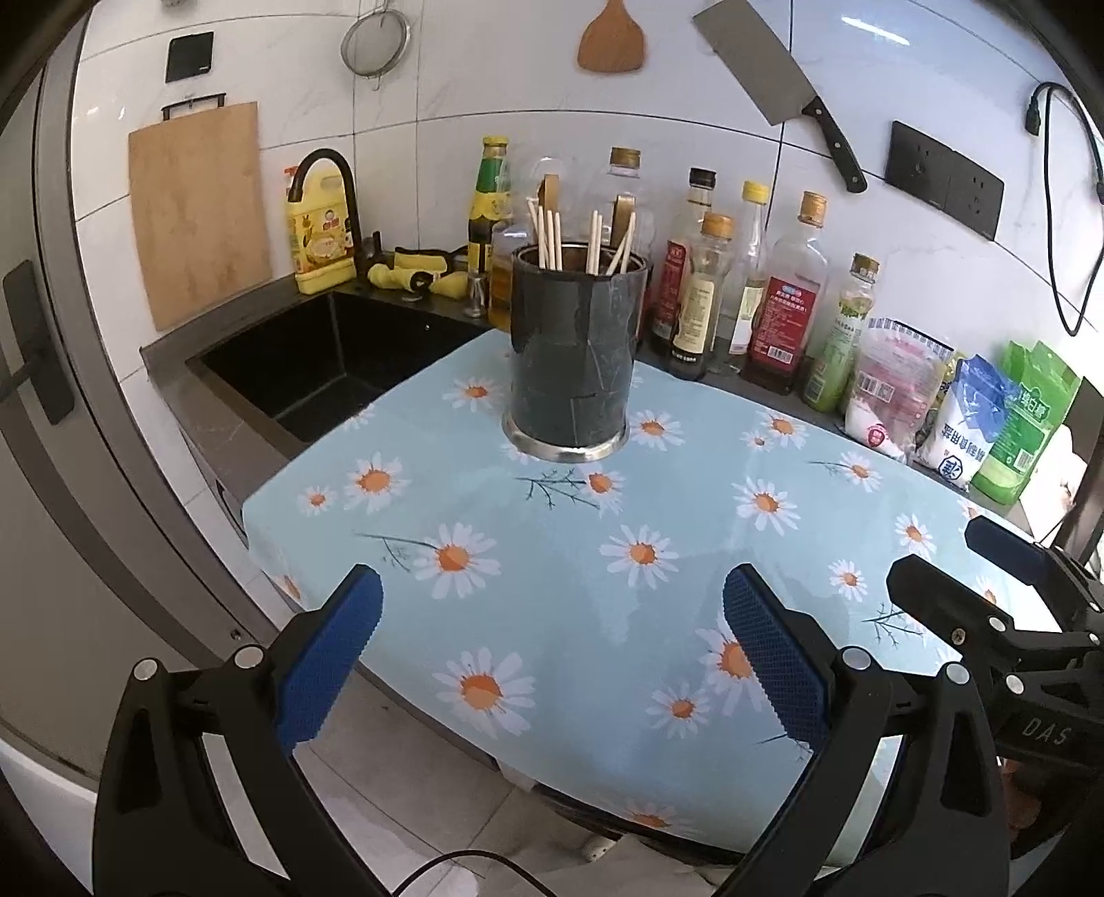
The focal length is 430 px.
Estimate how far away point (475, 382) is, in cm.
46.2
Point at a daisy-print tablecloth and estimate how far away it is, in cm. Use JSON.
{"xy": [621, 552], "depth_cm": 29.7}
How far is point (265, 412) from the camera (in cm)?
67.6
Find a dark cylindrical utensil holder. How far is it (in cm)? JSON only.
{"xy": [572, 352], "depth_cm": 31.0}
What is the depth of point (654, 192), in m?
0.486
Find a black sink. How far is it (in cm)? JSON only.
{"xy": [310, 372], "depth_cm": 73.8}
